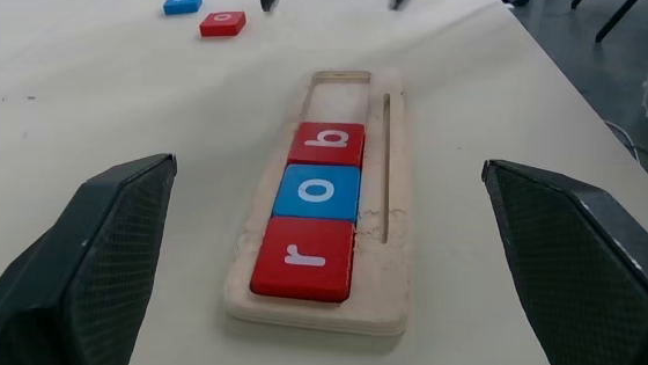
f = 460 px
A grasp on the red block near (303, 262) requires a jaw opening of about 30 mm.
For the blue block near (314, 192), the width is 29 mm.
Of the blue block near (314, 192) and the red block near (303, 262), the camera is farther from the blue block.
